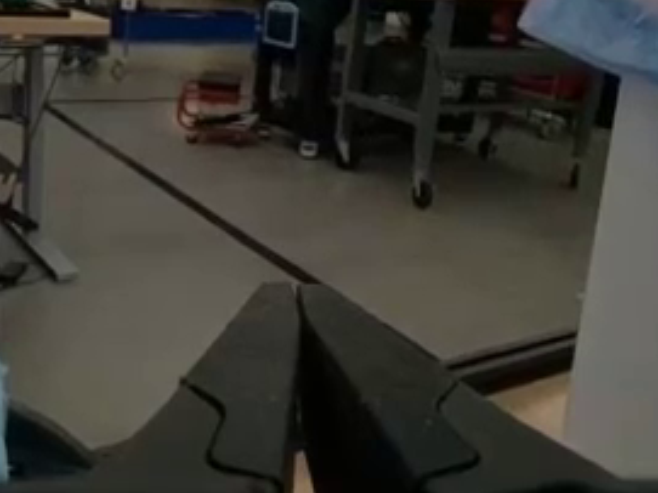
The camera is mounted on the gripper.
Which is farther from the spot the photo was taken from, the spot at pixel <154, 457> or the spot at pixel <270, 91>?

the spot at pixel <270, 91>

Length of the straight line joining the spot at pixel <353, 285> and the spot at pixel <656, 244> (feet)? Write numbers in words.

eight feet

Tell me how far it is between the spot at pixel <154, 457> and the spot at pixel <270, 117>. Answer in feet. Write numbers in words.

fourteen feet

Compute the depth of the spot at pixel <270, 117> in camera coordinates. Answer in feet. Write numbers in words.

fourteen feet

I need to know: is the spot at pixel <656, 244> nearer the camera than the spot at pixel <353, 285> is?

yep

What's nearer the camera in this picture, the spot at pixel <586, 321> or the spot at pixel <168, 163>?

the spot at pixel <586, 321>

